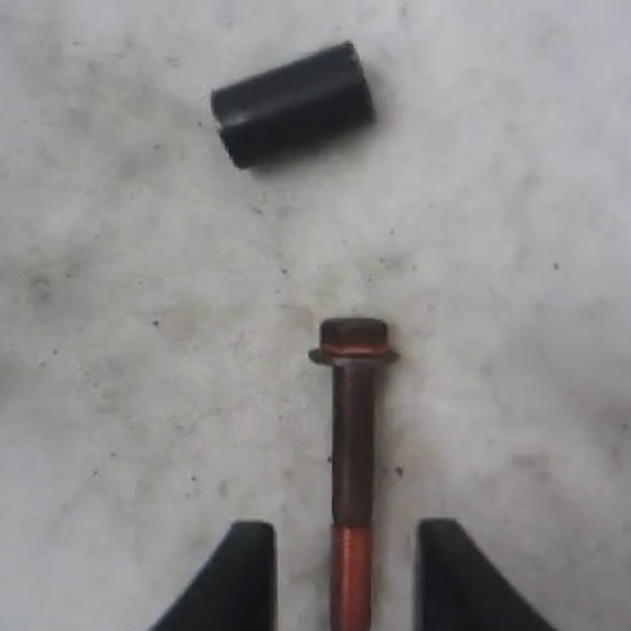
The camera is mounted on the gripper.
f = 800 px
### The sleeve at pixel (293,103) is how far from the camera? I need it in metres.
About 0.172 m

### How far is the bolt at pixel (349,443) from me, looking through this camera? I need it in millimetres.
About 179 mm

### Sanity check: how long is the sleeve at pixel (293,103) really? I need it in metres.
About 0.034 m

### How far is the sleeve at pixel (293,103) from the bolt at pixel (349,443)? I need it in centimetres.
About 7.5 cm

